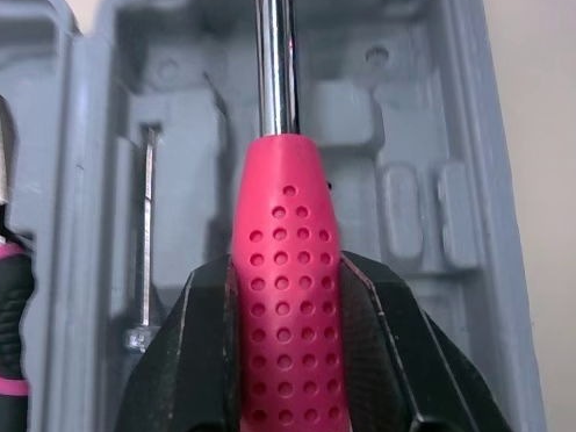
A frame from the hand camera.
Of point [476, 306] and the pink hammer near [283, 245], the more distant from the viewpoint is point [476, 306].
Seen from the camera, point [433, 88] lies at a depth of fifteen centimetres.
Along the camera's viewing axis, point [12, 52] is sixteen centimetres out.
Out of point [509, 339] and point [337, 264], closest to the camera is point [337, 264].
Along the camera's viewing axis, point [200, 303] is seven centimetres out.
